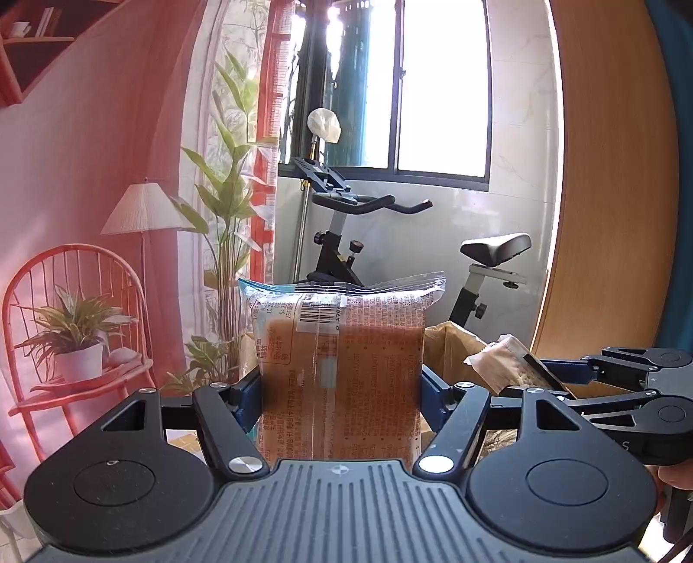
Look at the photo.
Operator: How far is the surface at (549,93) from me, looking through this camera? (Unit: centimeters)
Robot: about 88.7cm
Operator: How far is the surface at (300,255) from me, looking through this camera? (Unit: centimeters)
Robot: about 164.6cm
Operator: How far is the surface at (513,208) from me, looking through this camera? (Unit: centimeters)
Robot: about 109.3cm
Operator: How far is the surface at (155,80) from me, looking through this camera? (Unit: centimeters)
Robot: about 57.5cm
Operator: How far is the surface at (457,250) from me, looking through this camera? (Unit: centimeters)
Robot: about 125.0cm
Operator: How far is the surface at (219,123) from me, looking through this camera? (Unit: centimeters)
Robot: about 78.8cm
